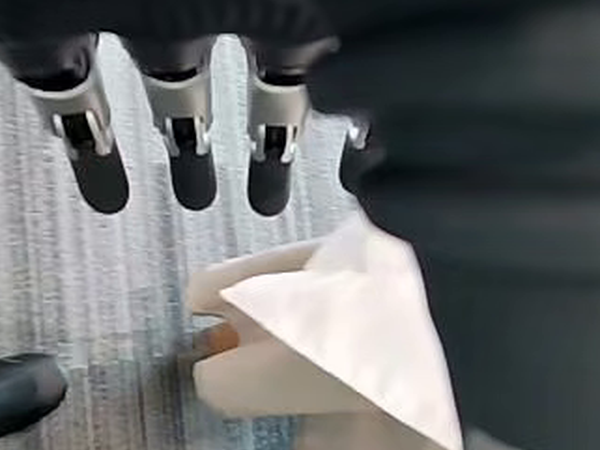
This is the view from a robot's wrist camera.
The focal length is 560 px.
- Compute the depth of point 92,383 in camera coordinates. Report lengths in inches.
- About 21.9 inches.
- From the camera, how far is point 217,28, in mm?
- About 87 millimetres.
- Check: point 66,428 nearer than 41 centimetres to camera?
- No.
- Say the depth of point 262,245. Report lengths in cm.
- About 65.7 centimetres.
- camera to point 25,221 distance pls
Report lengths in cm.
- About 56.4 centimetres.
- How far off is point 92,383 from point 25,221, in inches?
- About 7.2 inches.
